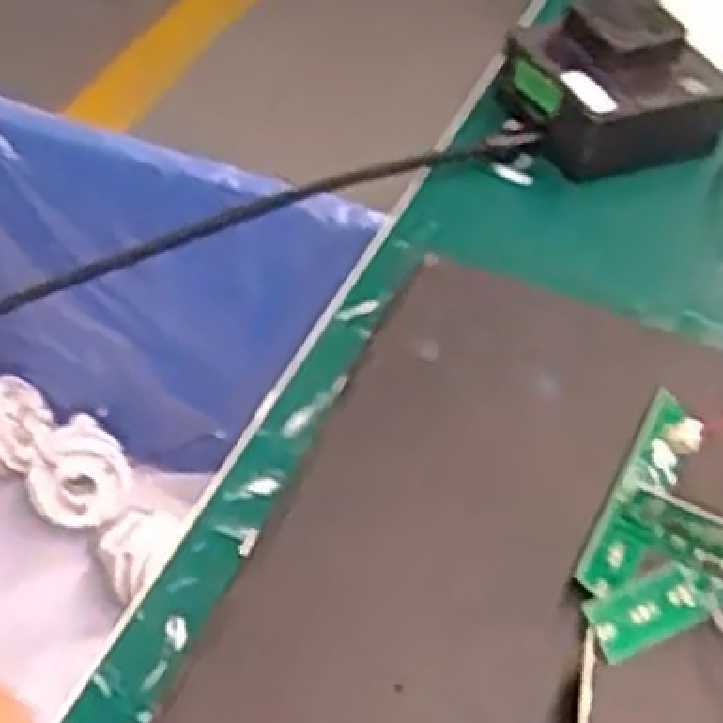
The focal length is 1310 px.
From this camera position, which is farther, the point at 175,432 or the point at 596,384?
the point at 175,432

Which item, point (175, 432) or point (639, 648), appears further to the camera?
point (175, 432)

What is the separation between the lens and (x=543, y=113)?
539 millimetres

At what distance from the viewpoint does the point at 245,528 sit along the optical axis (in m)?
0.401

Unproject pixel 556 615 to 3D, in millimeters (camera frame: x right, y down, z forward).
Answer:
(55, 71, 363)

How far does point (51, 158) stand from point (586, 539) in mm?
562

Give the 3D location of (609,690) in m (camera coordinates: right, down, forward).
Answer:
(0.067, 0.088, 0.348)

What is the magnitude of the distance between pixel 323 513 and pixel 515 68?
251 mm

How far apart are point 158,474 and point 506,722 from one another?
674 millimetres

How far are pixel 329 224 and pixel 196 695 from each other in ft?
1.619

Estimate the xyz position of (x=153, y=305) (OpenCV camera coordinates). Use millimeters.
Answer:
(-140, -38, 881)

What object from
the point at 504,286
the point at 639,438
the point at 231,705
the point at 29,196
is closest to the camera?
the point at 231,705

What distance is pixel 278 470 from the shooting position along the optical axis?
16.46 inches

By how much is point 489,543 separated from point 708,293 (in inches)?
6.48

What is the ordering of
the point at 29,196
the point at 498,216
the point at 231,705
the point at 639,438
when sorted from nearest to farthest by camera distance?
the point at 231,705 < the point at 639,438 < the point at 498,216 < the point at 29,196

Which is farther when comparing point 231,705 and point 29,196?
point 29,196

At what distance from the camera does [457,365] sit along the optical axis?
0.435 metres

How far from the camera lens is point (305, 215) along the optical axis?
80.5 centimetres

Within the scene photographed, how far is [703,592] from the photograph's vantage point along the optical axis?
37.1cm

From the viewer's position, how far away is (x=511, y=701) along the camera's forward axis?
0.343 m

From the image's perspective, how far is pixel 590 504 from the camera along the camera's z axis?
386 millimetres

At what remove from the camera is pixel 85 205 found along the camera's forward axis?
0.848 metres

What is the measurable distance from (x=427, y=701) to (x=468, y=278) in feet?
0.559
